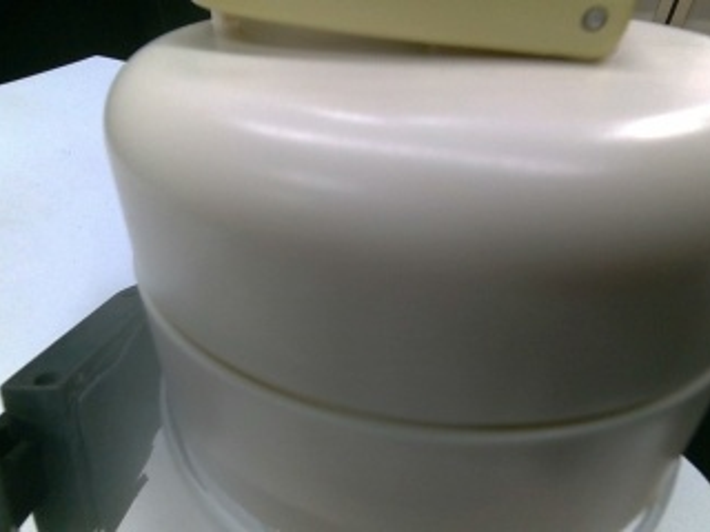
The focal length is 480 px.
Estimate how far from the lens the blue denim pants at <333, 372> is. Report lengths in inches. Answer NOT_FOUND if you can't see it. NOT_FOUND
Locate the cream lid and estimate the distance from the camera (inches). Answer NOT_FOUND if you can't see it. <467, 222>, 1.9 inches
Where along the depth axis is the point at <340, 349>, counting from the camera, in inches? 2.2
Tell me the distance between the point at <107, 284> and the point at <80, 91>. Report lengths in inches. 9.8
